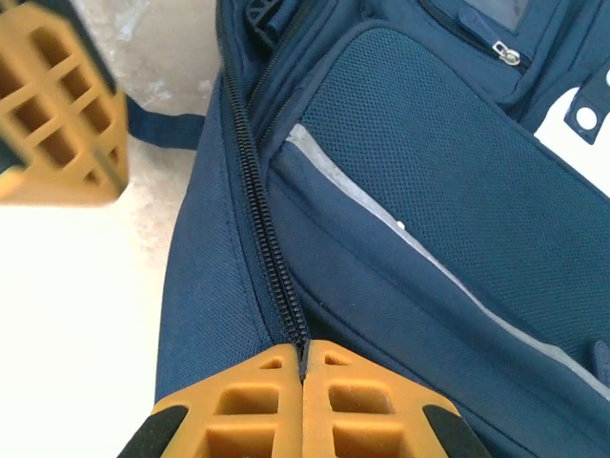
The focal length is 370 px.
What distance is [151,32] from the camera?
10.07 inches

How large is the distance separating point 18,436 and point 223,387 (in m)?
0.214

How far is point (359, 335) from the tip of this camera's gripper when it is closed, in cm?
7.2

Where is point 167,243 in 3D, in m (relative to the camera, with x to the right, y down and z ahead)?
(-0.088, 0.010, 0.235)

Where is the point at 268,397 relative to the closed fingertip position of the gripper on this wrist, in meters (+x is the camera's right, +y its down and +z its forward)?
(-0.008, -0.003, -0.022)

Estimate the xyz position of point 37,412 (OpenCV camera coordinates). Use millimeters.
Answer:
(-151, 104, 208)

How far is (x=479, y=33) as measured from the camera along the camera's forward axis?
0.242 meters

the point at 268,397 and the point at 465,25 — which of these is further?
the point at 465,25

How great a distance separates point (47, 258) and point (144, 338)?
0.247 feet

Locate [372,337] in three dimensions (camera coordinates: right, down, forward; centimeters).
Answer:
(2.9, 4.8, 16.2)

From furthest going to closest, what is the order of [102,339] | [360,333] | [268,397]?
[102,339], [360,333], [268,397]

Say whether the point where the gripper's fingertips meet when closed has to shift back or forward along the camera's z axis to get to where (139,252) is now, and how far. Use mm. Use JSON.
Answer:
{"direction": "forward", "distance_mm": 138}

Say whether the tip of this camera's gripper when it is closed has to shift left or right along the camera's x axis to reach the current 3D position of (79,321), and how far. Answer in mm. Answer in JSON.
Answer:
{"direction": "left", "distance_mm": 136}

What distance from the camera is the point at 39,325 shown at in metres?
0.215

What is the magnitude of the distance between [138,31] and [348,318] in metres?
0.239

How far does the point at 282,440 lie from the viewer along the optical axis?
55mm

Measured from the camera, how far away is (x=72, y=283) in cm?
22.2

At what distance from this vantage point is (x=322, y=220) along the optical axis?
165mm

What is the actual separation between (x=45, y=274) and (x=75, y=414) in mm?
83

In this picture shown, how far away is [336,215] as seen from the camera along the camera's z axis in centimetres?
16.4

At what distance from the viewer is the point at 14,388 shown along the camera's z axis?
0.207m

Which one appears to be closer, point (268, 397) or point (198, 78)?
point (268, 397)

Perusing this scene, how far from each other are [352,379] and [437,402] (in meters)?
0.016

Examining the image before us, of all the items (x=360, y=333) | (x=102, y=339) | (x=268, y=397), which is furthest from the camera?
(x=102, y=339)

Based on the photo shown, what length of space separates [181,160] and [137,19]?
106 mm

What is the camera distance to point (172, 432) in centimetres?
5.6

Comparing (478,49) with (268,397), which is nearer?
(268,397)
